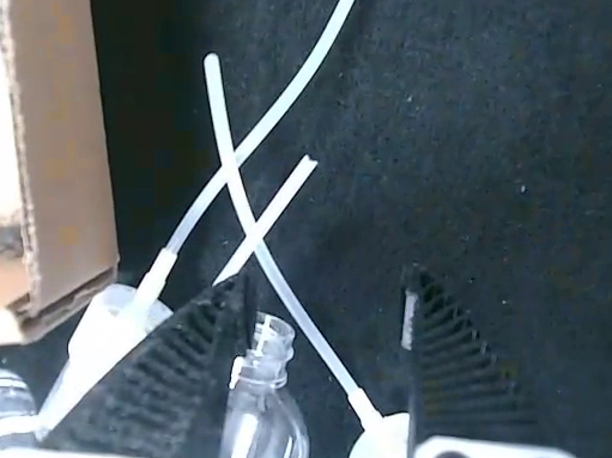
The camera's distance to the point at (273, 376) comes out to 13.7 centimetres.
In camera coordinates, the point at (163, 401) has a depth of 9.1 centimetres.
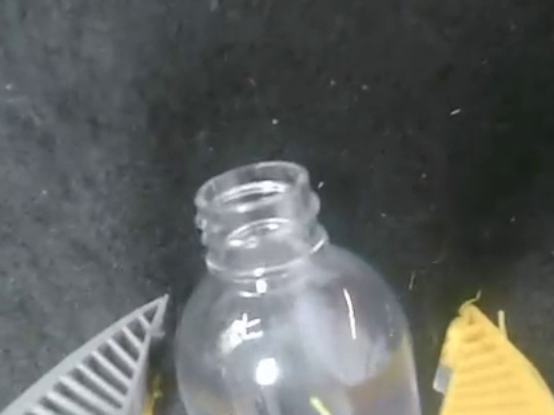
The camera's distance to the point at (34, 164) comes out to 11.8 centimetres.
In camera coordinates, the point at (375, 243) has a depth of 12.5 centimetres.
